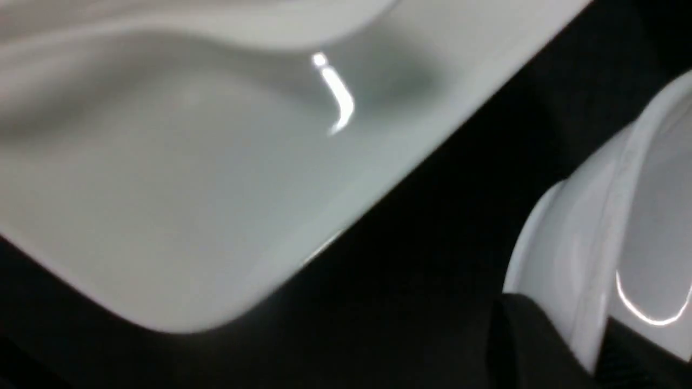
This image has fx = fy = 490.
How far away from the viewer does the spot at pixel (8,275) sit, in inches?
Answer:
6.7
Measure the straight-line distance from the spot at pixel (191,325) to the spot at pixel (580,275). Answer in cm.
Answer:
11.8
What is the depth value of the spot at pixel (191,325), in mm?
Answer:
160
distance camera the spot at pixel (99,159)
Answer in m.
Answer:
0.164
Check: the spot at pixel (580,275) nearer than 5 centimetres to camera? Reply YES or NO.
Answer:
NO
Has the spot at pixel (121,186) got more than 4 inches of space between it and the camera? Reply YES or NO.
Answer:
YES
